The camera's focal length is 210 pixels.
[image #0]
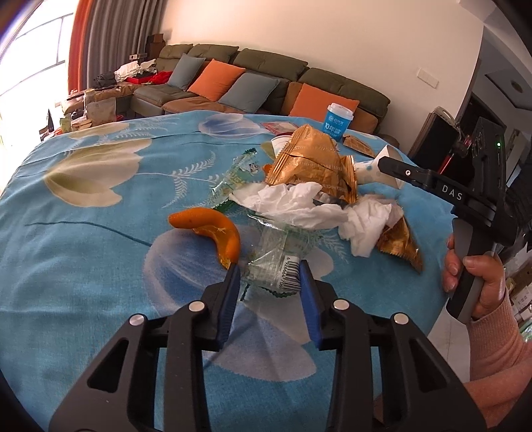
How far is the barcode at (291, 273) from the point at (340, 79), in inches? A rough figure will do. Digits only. 60
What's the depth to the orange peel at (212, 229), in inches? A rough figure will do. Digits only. 6
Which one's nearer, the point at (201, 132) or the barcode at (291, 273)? barcode at (291, 273)
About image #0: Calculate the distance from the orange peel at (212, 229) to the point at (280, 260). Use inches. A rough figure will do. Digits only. 2
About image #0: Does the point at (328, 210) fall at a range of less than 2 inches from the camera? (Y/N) N
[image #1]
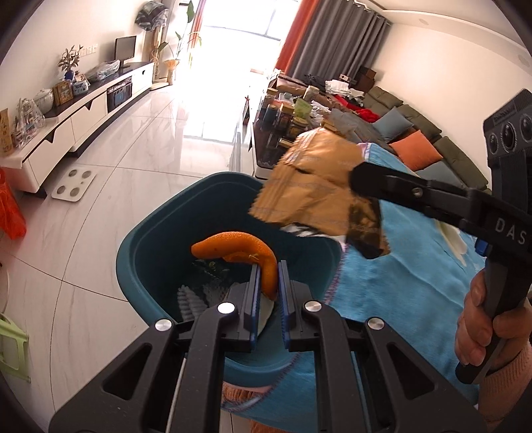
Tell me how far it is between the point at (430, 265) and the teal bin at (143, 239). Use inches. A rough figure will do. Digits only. 12
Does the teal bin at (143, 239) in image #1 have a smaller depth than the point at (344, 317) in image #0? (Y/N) N
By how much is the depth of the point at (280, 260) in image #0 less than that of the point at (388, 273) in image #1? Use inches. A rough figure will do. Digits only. 1
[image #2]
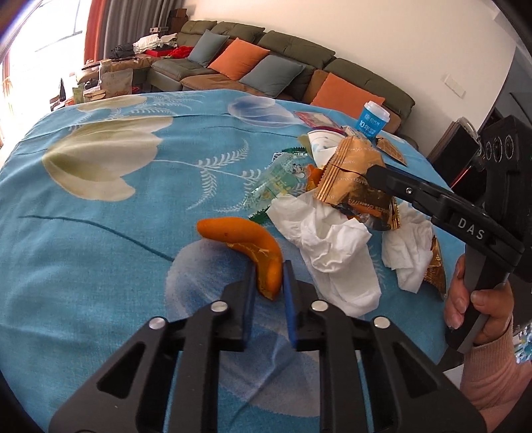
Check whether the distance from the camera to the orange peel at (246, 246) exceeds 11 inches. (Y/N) N
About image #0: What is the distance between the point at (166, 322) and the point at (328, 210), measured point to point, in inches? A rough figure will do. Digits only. 4
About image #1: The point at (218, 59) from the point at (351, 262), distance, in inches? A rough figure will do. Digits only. 156
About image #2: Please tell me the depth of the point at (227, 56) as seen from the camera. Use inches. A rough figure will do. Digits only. 52
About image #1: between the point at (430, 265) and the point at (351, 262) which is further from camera point at (430, 265)
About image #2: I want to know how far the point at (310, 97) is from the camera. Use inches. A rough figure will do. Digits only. 49
